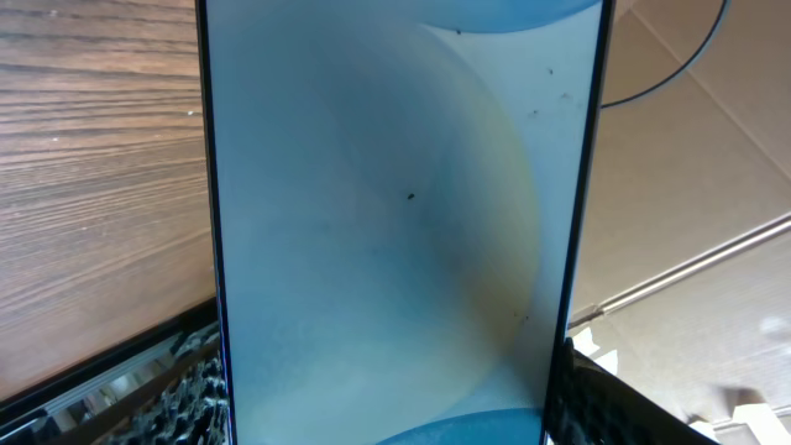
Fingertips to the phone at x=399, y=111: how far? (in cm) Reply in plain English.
The gap is 5.8 cm.
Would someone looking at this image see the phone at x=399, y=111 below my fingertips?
No.
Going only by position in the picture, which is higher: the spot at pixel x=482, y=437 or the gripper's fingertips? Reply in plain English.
In the picture, the gripper's fingertips appear higher than the spot at pixel x=482, y=437.
